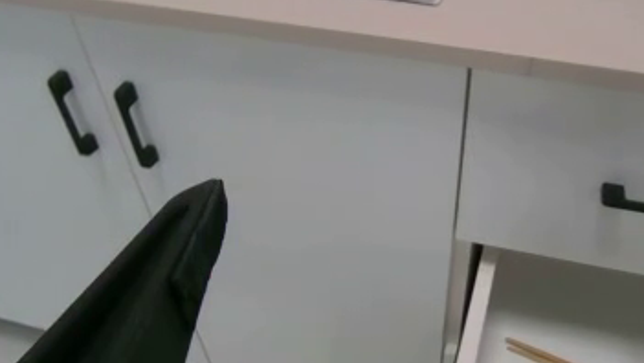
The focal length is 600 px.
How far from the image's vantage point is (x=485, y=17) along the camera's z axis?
21.17 inches

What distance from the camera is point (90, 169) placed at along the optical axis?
792mm

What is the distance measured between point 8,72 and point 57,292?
0.420 metres

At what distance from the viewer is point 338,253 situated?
28.61 inches

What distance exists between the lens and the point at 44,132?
78.0 centimetres

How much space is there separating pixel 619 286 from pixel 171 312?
0.813 m

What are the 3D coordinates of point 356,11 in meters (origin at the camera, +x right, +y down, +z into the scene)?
(0.033, -0.151, 0.559)

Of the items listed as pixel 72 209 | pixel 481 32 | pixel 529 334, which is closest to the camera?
pixel 481 32

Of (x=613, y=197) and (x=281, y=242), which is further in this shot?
(x=281, y=242)

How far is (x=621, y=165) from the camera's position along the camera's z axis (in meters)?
0.522

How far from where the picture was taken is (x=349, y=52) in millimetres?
551

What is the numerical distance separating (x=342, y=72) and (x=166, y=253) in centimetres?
47.6

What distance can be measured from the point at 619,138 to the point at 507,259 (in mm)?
358

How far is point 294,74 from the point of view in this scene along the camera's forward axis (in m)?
0.590

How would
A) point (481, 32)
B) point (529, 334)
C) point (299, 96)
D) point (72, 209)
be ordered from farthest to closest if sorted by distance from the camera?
point (72, 209) > point (529, 334) > point (299, 96) > point (481, 32)

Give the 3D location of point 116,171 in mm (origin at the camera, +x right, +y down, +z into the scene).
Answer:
(-244, -9, 776)

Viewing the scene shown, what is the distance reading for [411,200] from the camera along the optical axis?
634 millimetres

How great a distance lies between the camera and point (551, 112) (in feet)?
1.690

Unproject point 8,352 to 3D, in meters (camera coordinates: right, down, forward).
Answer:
(-0.591, 0.331, 1.224)

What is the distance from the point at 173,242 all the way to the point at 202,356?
0.941 m

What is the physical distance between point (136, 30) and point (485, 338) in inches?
20.79

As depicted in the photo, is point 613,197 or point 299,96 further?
point 299,96

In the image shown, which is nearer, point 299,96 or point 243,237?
point 299,96
